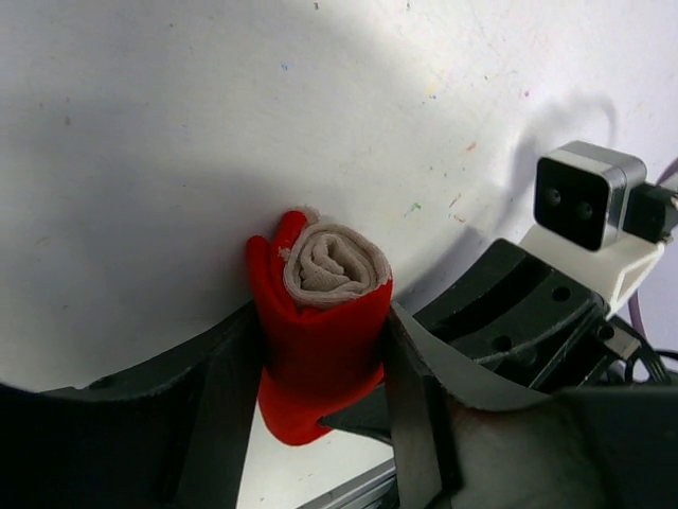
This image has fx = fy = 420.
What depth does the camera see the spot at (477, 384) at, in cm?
7.5
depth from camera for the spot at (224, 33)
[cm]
9.6
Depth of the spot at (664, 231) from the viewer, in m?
0.181
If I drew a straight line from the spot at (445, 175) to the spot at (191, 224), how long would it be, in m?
0.118
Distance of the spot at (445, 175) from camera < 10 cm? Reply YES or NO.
NO
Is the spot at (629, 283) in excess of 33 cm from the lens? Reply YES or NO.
NO
